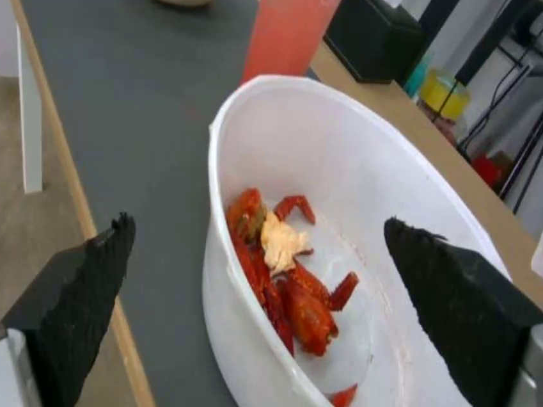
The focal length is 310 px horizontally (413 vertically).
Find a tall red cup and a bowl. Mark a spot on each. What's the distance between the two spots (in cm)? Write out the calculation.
Tall red cup: pixel (291, 25), depth ~ 28.3 cm
Bowl: pixel (288, 135), depth ~ 28.3 cm
Difference across the image ~ 7.6 cm
Depth difference = 28.3 - 28.3 = 0.0 cm
Total distance = sqrt(difference across the image**2 + depth difference**2) = sqrt(7.6**2 + 0.0**2) = 7.6 cm
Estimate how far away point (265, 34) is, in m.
0.298
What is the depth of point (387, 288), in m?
0.286
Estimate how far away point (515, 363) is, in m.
0.075
